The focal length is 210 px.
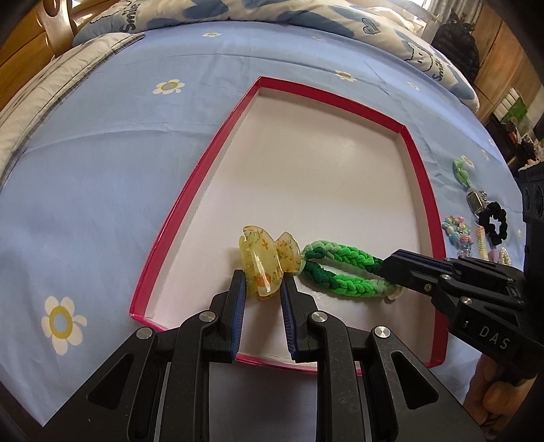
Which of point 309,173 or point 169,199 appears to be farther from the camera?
point 309,173

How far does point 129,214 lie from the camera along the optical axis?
0.463 feet

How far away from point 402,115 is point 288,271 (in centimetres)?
36.2

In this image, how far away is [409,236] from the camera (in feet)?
0.538

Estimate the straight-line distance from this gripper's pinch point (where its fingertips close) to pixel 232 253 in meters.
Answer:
0.026

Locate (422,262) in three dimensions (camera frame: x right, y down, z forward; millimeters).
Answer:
(105, 25, 107)

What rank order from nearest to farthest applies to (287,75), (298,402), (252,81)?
(298,402) < (252,81) < (287,75)

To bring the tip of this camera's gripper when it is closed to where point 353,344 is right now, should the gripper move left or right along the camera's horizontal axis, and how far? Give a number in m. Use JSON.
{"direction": "right", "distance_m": 0.035}

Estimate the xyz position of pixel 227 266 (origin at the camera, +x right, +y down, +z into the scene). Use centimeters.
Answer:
(-2.3, 2.8, 13.5)

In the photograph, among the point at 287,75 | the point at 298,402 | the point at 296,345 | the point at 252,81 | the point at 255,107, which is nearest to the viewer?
the point at 296,345

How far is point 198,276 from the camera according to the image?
0.421 ft

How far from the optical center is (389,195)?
184mm

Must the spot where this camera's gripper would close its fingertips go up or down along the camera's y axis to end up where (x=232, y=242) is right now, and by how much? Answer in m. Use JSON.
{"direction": "up", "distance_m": 0.022}

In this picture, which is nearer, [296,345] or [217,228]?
[296,345]

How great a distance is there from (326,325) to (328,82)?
0.357 metres

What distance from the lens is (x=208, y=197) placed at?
0.157 m

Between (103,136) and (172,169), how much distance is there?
0.120m

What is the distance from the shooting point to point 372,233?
16.1 cm

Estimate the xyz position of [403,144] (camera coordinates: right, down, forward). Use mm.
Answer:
(187, -105, 218)

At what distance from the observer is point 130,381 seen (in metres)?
0.041

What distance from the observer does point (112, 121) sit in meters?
0.189

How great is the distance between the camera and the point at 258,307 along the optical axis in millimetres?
124

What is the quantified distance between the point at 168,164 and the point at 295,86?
0.610 ft

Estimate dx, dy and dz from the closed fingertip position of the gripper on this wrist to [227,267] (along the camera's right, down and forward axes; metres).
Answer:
(-0.022, -0.006, 0.004)

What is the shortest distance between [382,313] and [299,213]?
103mm

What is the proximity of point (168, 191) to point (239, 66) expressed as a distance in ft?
0.851

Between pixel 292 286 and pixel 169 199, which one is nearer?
pixel 292 286
